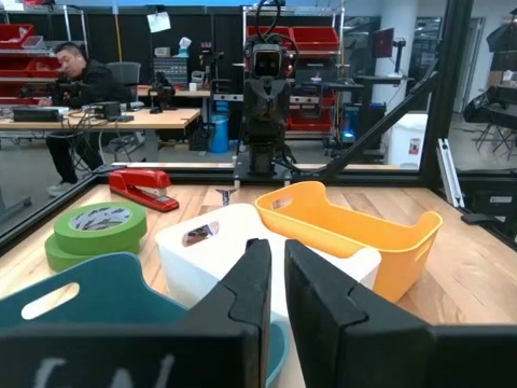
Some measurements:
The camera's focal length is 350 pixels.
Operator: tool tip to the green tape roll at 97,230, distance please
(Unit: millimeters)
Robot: 397mm
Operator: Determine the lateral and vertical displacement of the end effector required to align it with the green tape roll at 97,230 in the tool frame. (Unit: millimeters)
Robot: left: 205mm, down: 138mm
